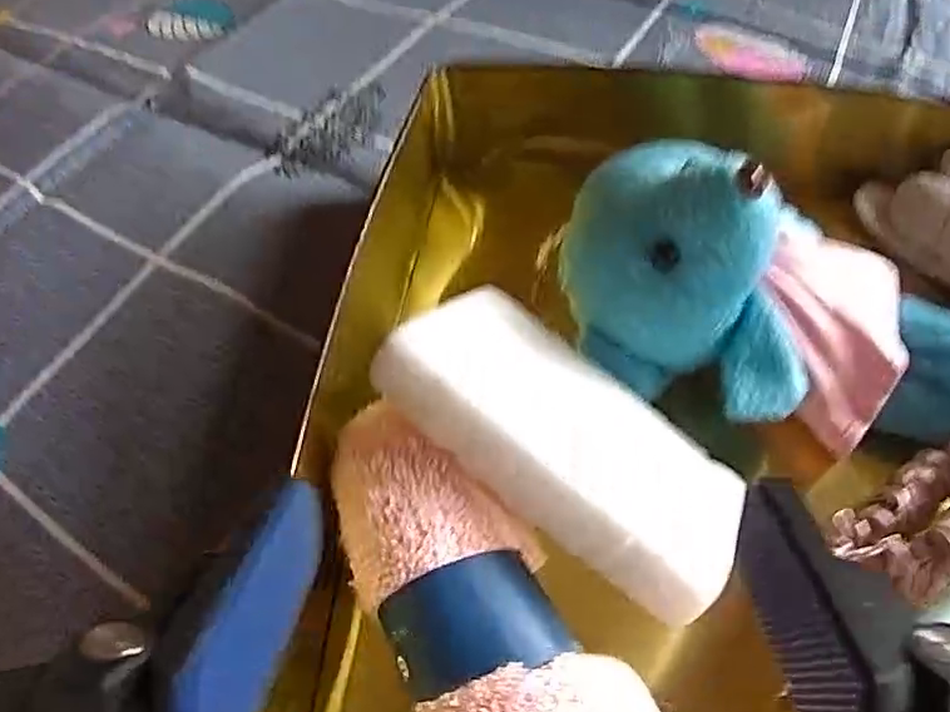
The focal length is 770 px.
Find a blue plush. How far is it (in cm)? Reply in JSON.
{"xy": [673, 230], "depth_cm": 20.9}
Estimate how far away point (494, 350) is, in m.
0.186
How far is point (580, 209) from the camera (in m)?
0.228
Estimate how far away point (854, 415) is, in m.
0.207
